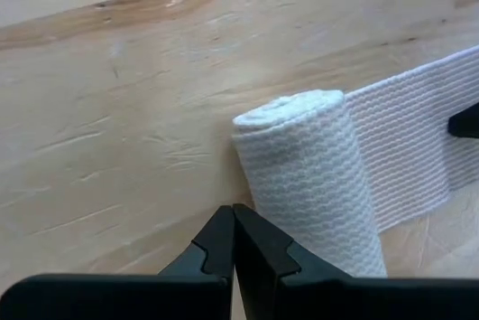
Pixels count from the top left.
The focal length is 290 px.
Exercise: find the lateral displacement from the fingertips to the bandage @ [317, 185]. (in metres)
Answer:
0.036m to the right
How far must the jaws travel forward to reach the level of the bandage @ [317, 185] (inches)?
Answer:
0.4in
